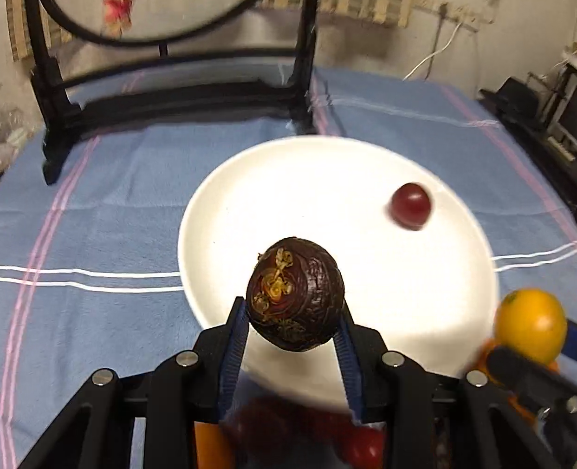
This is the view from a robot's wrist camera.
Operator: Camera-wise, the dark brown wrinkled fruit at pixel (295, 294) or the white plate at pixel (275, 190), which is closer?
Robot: dark brown wrinkled fruit
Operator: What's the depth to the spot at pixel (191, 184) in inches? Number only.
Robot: 11.0
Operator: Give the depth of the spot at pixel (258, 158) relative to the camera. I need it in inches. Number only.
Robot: 10.4
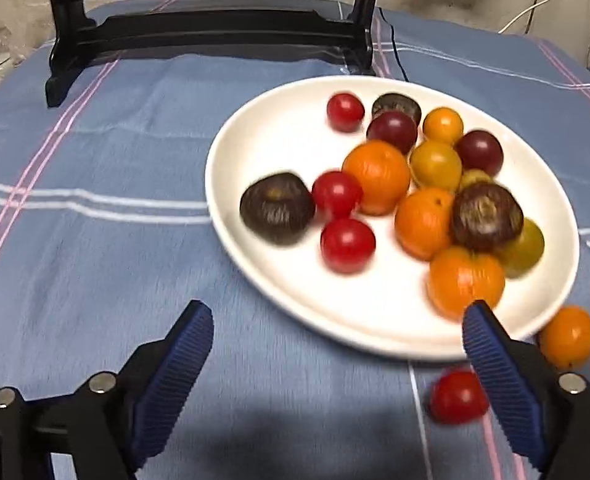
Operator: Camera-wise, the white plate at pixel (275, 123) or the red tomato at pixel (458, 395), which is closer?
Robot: red tomato
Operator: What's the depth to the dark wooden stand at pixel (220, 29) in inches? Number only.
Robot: 14.1
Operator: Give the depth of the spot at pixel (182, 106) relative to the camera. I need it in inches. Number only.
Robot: 12.8
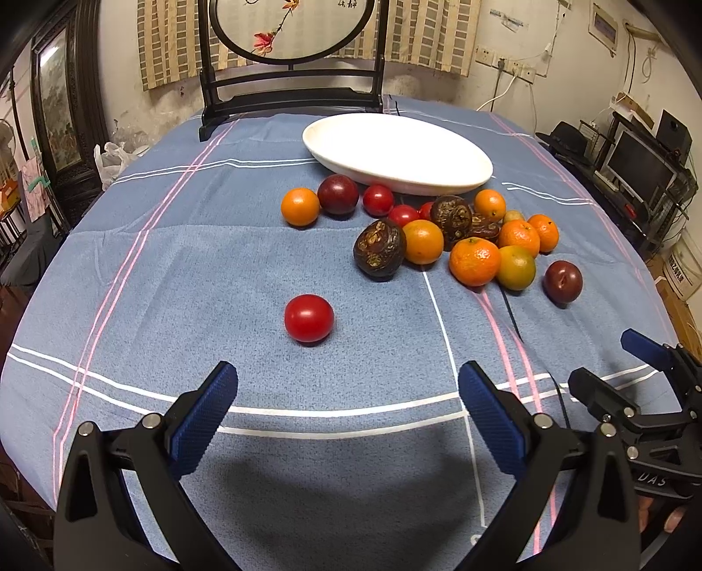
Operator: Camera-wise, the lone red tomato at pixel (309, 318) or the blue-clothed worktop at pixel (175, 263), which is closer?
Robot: lone red tomato
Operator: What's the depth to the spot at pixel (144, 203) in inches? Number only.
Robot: 10.5
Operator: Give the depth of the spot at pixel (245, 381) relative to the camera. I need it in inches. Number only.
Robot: 6.0
